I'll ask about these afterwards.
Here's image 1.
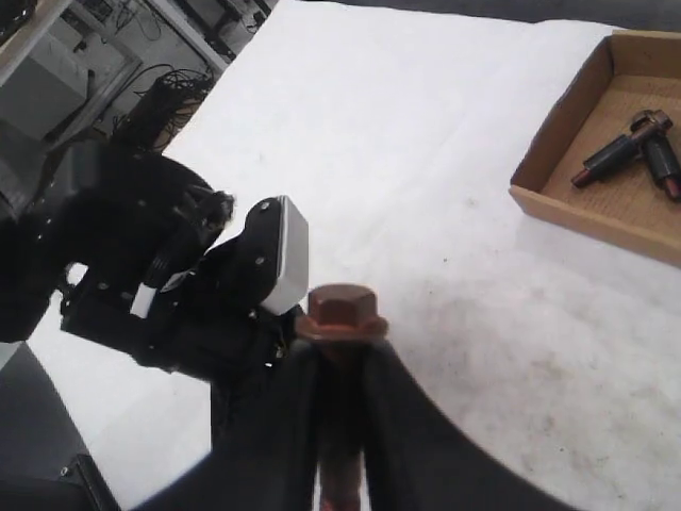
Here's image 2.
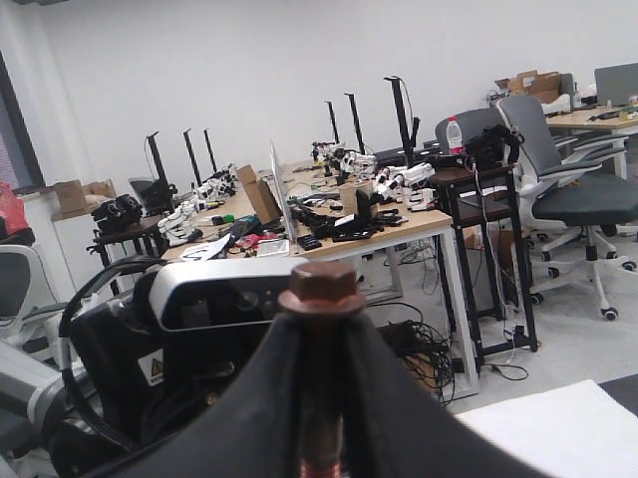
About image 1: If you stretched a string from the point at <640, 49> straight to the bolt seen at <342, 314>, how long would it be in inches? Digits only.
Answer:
15.7
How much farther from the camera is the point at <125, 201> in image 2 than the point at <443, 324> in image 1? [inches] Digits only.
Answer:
90.1
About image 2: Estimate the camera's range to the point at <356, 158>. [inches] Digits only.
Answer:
123.7
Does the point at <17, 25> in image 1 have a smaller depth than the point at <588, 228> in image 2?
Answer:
yes
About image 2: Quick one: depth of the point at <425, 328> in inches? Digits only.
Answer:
87.0
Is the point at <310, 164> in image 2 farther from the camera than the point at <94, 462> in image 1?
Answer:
yes
